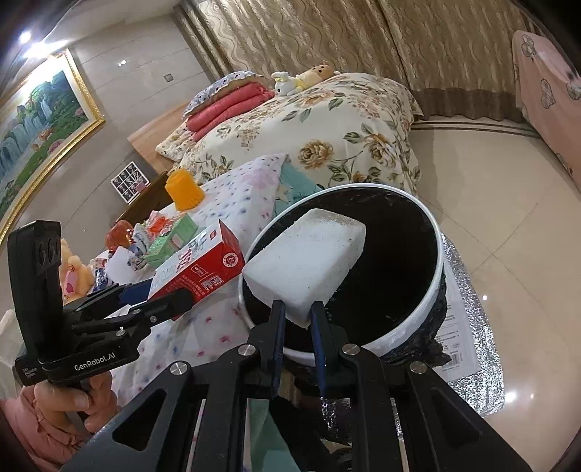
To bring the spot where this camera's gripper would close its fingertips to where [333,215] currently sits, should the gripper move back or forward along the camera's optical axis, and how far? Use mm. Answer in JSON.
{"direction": "forward", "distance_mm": 28}

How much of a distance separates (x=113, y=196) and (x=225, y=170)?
3.529ft

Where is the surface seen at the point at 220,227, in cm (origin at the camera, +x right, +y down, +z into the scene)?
(-5.9, -1.8, 17.1)

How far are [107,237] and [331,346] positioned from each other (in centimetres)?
59.0

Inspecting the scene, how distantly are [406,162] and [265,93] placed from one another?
1088 mm

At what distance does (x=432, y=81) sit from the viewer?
3.524 ft

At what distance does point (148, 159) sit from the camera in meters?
1.360

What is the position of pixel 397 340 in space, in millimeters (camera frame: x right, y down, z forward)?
(68, 61, 130)

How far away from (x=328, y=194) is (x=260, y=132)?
2.609ft

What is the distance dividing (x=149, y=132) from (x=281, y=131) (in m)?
1.347

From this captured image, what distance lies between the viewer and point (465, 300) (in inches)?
12.55

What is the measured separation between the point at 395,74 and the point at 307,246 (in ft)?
6.095

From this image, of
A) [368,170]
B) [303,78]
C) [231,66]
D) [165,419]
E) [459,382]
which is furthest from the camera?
[231,66]

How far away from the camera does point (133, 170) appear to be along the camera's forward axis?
1282 millimetres

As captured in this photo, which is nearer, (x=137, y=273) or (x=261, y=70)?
(x=137, y=273)

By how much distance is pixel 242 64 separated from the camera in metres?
1.576

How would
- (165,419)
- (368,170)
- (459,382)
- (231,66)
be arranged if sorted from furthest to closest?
(231,66)
(368,170)
(459,382)
(165,419)

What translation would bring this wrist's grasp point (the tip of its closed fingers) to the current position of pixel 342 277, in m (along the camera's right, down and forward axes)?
(0.028, -0.019, 0.003)

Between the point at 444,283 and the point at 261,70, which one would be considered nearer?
the point at 444,283

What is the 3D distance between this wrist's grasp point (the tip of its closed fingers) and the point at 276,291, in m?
0.021

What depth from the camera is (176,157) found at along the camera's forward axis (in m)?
1.429

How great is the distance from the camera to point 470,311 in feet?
0.988

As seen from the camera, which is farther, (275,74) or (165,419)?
(275,74)

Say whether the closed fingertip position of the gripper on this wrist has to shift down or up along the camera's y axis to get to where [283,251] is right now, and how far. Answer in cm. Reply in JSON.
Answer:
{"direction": "up", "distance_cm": 3.5}

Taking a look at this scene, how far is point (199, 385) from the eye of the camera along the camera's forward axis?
0.204 ft

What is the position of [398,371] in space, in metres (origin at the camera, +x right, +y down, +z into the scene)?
(0.038, 0.044, 0.066)

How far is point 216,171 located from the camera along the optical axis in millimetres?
1176
